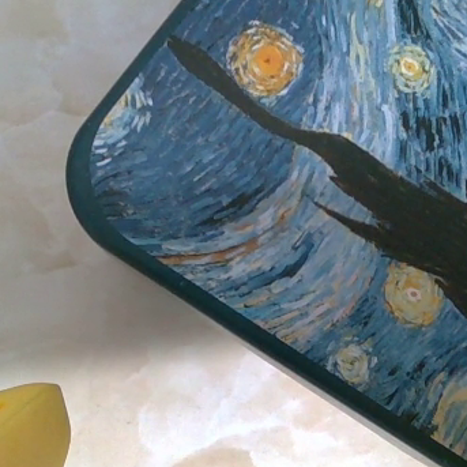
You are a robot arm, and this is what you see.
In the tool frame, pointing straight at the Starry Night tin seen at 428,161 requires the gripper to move up.
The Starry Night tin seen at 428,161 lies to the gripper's right.
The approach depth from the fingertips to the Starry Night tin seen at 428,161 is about 22 mm.
